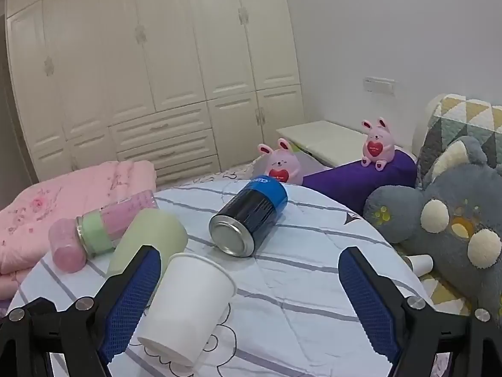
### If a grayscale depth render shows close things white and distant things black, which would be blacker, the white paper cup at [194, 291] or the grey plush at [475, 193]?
The grey plush

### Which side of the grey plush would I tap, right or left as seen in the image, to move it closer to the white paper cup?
Right

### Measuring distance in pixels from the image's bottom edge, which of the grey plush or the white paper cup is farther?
The grey plush

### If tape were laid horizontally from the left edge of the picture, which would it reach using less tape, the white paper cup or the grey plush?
The white paper cup

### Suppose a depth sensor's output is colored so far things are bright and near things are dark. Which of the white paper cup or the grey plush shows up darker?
The white paper cup

